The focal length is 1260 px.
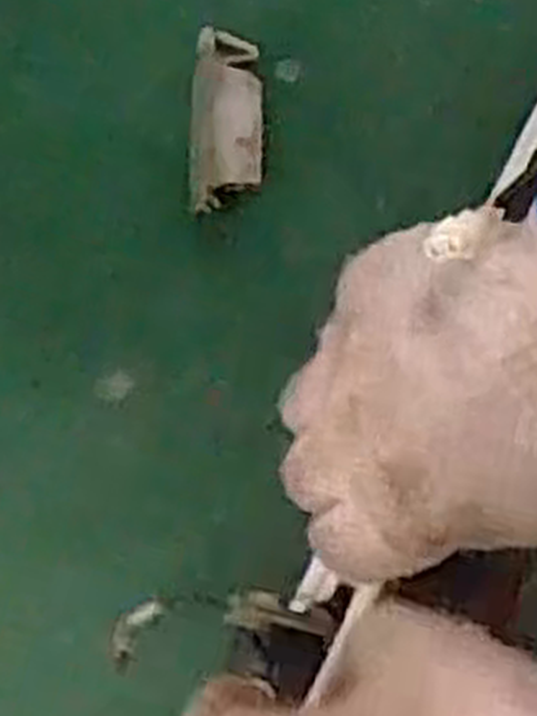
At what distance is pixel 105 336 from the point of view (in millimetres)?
514

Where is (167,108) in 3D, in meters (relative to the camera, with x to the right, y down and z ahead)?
(-0.042, -0.103, 0.514)

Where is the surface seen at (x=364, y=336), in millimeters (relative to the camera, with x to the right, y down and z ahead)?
(28, -6, 369)

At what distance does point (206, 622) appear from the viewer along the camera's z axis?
0.50m

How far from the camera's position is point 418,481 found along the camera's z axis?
1.158ft

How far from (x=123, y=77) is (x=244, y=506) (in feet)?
0.60

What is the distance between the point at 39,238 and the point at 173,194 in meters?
0.06

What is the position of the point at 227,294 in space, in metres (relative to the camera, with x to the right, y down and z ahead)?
(-0.016, -0.026, 0.509)

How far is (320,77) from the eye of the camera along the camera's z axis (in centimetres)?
52.8

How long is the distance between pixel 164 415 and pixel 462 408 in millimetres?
189

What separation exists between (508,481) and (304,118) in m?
0.22

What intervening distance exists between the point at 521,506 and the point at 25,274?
0.800 ft

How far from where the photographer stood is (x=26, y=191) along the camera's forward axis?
522 millimetres

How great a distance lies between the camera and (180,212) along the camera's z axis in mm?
509

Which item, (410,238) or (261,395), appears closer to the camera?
(410,238)

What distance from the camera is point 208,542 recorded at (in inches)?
19.96

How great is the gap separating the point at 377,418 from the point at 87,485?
0.624 feet

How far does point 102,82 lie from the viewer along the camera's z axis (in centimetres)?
52.4

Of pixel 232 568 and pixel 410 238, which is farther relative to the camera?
pixel 232 568

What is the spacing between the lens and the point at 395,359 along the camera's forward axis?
0.36 meters

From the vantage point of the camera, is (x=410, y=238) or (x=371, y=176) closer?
(x=410, y=238)
